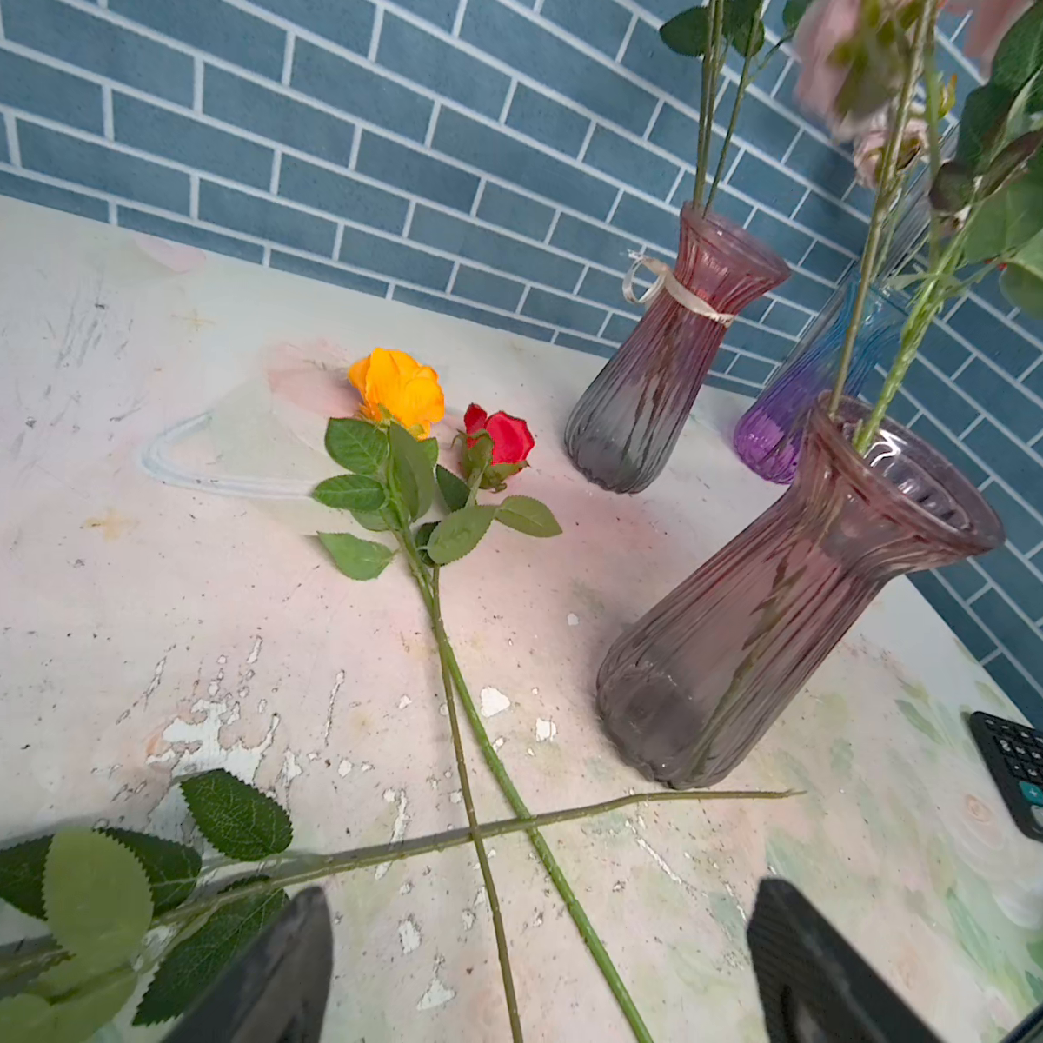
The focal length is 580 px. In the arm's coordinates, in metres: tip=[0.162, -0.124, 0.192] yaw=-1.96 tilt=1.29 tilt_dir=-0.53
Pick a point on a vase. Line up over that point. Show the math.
Vase: pixel (710, 664)
Where the gripper would land: below the picture
Offset right in the picture: about 0.157 m
Offset up in the picture: about 0.164 m
Picture right, in the arm's axes = (cos(yaw), sin(yaw)) = (cos(-1.96), sin(-1.96)) = (-0.379, -0.925)
Picture up, in the arm's axes = (-sin(yaw), cos(yaw)) = (0.925, -0.379)
Move = offset right * picture right + offset up * picture up = 0.157 * (-0.379, -0.925) + 0.164 * (0.925, -0.379) = (0.092, -0.207) m
Target = tip + move = (0.162, -0.124) + (0.092, -0.207) = (0.254, -0.331) m
Length of the move = sqrt(0.092^2 + (-0.207)^2) = 0.227 m
Already lined up (within 0.02 m)? 0.227 >= 0.02, so no
